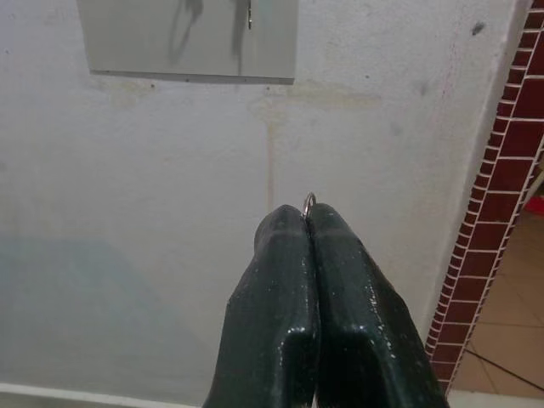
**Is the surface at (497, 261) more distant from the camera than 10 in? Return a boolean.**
True

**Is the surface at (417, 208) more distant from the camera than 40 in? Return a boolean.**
False

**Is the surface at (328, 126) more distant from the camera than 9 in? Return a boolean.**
True

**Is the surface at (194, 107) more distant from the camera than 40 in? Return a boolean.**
False

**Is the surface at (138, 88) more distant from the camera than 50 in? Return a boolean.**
False

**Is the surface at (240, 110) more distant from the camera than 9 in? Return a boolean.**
True

